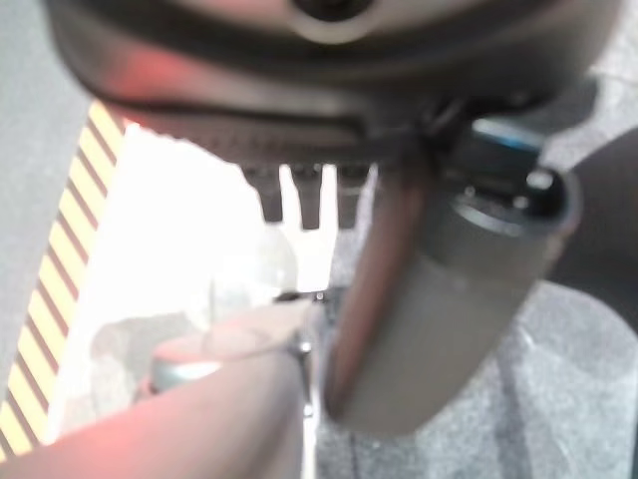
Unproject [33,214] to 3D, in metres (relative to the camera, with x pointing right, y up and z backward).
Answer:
(-0.497, 0.060, -0.486)

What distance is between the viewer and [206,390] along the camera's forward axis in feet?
0.34

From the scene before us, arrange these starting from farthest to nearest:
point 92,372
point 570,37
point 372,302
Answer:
point 92,372, point 372,302, point 570,37

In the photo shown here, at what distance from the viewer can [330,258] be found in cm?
49.4

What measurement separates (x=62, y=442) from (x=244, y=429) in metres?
0.06

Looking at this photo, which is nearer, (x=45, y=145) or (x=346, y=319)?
(x=346, y=319)

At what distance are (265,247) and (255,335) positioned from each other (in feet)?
1.11

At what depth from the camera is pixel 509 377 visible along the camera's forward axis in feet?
1.64

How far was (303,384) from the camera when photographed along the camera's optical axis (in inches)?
6.76

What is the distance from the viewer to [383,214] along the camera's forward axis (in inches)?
2.60

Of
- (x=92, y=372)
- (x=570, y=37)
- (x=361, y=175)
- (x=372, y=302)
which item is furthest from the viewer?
(x=92, y=372)

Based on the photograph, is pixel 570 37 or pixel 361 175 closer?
pixel 570 37

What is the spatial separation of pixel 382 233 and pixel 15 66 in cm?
80.2

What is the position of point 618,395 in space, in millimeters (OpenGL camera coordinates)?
(487, -250, -514)

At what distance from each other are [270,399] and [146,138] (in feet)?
1.83

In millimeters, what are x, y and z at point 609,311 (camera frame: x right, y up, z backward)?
(488, -109, -537)

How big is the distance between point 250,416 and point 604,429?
2.212 feet

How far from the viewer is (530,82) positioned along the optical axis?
0.152 ft

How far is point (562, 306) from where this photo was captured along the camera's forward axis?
20.80 inches

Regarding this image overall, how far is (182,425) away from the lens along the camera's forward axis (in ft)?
0.37

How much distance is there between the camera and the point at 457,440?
0.48 meters

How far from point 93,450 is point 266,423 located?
54 mm

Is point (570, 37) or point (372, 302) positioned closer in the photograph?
point (570, 37)
